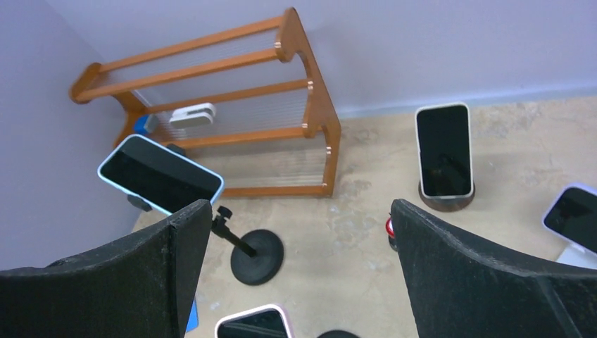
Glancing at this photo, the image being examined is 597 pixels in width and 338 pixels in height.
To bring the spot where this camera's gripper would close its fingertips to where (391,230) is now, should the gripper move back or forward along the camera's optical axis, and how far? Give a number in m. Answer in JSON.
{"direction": "forward", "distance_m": 0.319}

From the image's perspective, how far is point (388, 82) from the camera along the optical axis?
64.7 cm

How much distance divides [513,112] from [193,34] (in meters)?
0.653

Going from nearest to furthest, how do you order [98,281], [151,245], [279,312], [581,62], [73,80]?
1. [98,281]
2. [151,245]
3. [279,312]
4. [581,62]
5. [73,80]

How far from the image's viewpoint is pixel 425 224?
110 millimetres

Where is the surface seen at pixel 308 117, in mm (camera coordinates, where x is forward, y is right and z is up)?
(522, 7, 97)

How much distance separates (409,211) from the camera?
0.127m

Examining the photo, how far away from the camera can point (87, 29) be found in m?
0.657

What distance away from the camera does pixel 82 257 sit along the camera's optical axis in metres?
0.081

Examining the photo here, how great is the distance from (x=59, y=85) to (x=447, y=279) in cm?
82.1

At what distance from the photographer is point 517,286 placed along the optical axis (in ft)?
0.204

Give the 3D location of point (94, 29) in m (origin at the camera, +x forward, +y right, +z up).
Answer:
(0.656, -0.455, 0.313)

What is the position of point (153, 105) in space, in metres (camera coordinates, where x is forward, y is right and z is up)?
(0.785, -0.388, 0.178)

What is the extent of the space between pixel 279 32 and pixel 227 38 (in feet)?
0.466

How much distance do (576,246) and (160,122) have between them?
81.8 cm

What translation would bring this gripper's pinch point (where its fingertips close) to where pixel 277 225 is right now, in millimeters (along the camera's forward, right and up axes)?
(485, -55, -92)

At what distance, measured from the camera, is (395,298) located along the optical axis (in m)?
0.484

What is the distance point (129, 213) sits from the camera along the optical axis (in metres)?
0.791

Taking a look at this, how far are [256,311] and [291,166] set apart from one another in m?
0.447

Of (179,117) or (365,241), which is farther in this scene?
(179,117)

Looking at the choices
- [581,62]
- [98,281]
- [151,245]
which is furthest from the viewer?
[581,62]

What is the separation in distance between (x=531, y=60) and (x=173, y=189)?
0.646m

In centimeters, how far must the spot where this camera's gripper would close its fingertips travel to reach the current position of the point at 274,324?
17.9

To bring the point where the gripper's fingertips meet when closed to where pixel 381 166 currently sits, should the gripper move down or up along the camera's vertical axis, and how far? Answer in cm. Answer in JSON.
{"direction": "up", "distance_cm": 3.1}

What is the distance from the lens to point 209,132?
67.2 centimetres

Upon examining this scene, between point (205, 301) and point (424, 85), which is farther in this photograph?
point (424, 85)

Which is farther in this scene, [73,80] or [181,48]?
[73,80]
